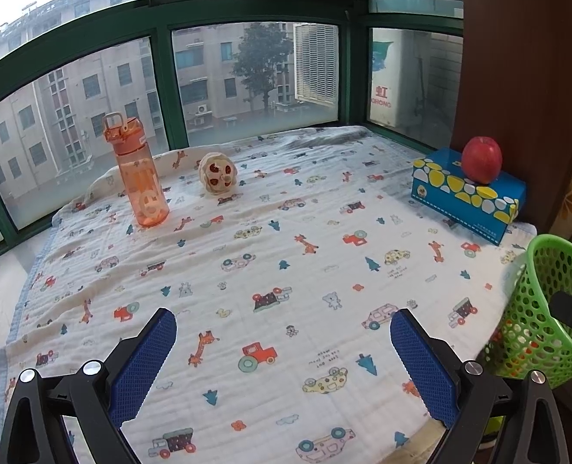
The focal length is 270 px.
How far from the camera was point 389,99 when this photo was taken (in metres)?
1.005

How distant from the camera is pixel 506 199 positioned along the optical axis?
0.340 meters

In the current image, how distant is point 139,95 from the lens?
0.553 metres

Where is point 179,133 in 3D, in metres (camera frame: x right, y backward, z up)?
(-0.289, -0.654, 0.270)

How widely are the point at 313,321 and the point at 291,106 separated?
2.400ft

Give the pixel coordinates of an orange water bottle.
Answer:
(139, 173)

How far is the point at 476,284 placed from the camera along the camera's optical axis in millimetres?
317

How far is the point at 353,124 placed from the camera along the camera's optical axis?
92.2 centimetres

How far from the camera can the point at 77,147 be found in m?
0.530

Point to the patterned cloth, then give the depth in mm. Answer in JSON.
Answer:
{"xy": [282, 259], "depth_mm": 400}

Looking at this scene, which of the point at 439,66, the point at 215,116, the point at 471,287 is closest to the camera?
the point at 471,287

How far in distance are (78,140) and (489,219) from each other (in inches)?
37.38

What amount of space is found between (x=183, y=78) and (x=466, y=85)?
2.277 feet

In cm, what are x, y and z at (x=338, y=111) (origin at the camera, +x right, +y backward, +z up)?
(19.6, -91.3, 45.2)

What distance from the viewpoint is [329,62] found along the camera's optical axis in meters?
0.788

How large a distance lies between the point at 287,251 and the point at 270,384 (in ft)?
0.693

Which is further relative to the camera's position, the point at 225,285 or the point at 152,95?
the point at 152,95

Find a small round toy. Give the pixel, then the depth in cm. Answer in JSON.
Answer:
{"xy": [219, 173], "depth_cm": 53.0}

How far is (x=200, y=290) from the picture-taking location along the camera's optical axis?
35.7 centimetres

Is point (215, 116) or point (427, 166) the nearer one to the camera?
point (427, 166)
